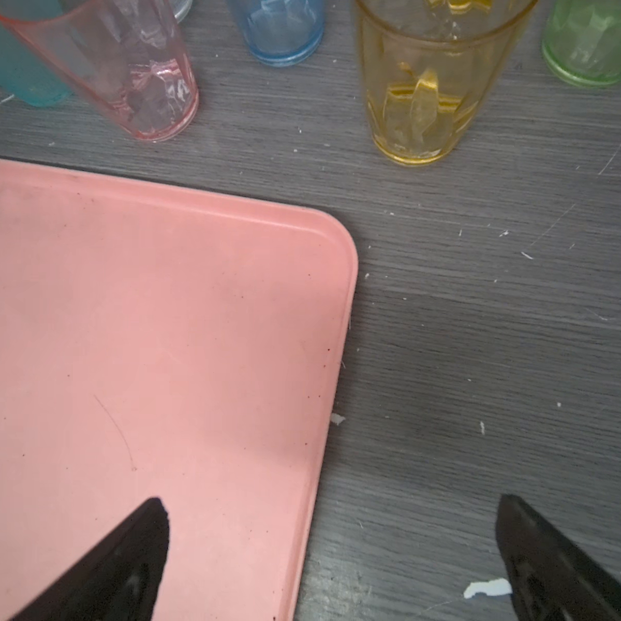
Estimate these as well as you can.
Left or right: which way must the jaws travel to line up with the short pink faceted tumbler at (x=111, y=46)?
left
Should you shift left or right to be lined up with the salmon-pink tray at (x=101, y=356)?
left
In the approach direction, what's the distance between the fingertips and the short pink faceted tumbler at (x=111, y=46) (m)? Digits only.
0.160
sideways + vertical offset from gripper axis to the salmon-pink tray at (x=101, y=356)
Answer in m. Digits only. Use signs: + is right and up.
[-0.142, -0.031]
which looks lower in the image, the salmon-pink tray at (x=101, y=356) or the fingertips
the fingertips
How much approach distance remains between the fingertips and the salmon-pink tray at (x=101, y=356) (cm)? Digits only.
11.9
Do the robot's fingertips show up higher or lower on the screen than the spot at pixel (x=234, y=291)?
lower
